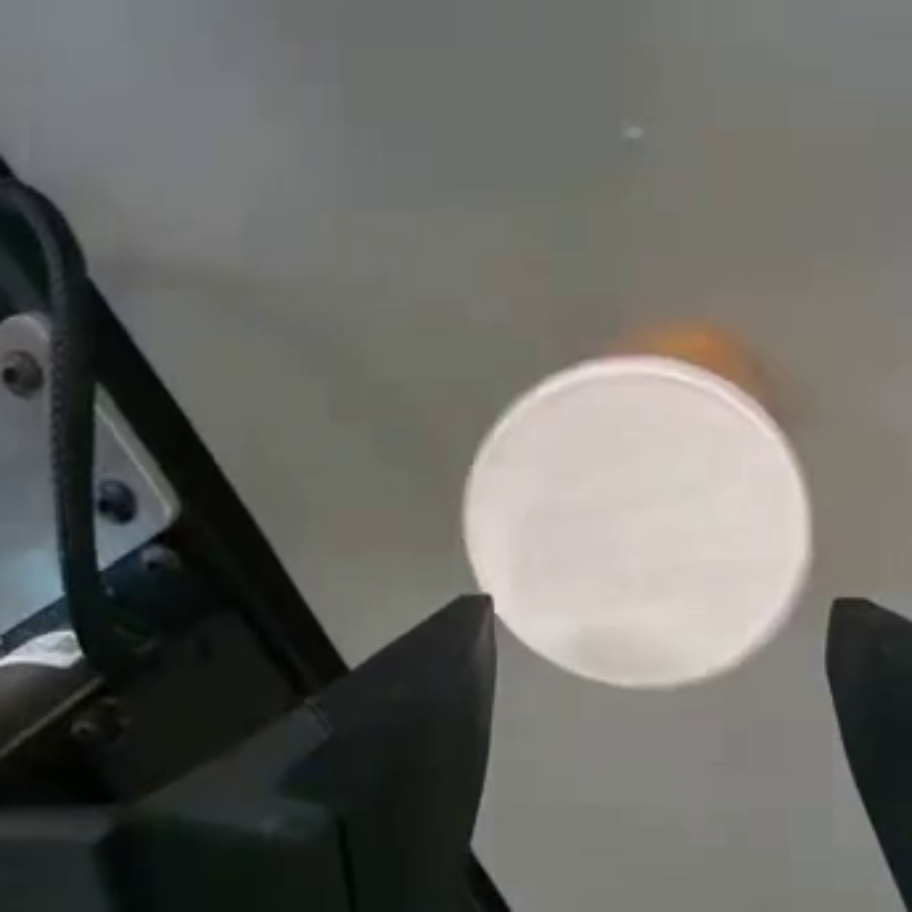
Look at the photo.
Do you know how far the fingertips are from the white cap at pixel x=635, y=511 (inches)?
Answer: 0.6
